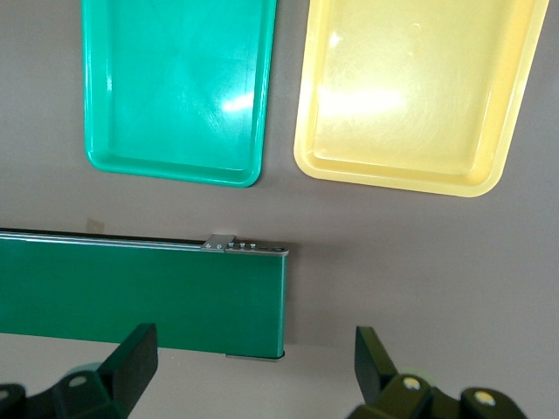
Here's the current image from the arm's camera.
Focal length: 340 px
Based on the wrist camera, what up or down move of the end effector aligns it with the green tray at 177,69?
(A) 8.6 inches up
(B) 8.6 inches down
A
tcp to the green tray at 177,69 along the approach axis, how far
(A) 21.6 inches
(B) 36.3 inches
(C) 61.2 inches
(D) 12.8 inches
D
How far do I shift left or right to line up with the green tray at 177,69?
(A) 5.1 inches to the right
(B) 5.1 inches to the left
B
